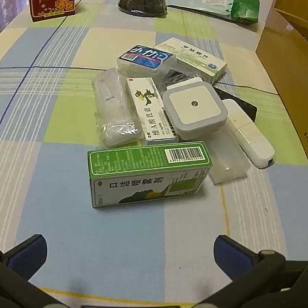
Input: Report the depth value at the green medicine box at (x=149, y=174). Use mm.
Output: The estimated depth of the green medicine box at (x=149, y=174) from the camera is 224mm.
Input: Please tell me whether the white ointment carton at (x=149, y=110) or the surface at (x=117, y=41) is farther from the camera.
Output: Depth comparison of the white ointment carton at (x=149, y=110) and the surface at (x=117, y=41): the farther is the surface at (x=117, y=41).
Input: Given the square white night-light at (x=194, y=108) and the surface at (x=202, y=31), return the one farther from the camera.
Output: Of the square white night-light at (x=194, y=108) and the surface at (x=202, y=31), the camera is farther from the surface at (x=202, y=31).
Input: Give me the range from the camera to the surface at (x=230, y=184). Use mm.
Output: The z-distance from the camera to the surface at (x=230, y=184) is 295mm.
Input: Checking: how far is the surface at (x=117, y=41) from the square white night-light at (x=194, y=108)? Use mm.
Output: A straight line from the surface at (x=117, y=41) to the square white night-light at (x=194, y=108) would be 280mm long.
